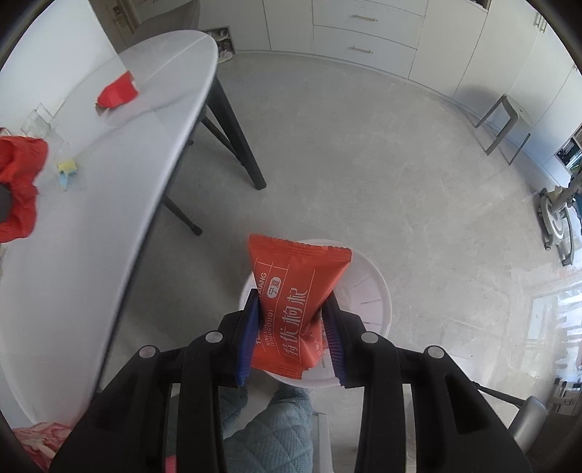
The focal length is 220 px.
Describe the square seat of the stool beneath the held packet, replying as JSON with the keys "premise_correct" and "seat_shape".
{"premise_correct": false, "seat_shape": "round"}
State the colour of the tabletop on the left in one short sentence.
The tabletop is white.
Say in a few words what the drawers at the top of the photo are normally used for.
Storing things
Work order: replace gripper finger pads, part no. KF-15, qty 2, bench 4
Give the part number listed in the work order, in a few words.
KF-15
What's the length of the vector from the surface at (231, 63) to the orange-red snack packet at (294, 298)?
217.2 cm.
